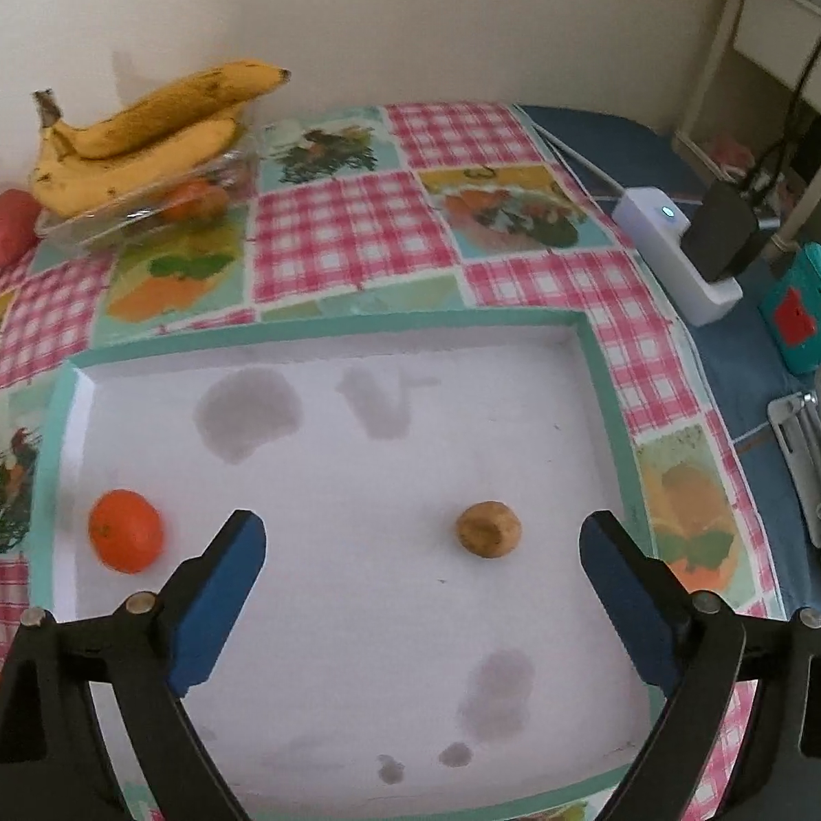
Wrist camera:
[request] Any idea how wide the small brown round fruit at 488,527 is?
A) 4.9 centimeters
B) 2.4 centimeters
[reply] B
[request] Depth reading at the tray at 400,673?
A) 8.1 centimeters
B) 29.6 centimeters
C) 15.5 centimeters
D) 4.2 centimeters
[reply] C
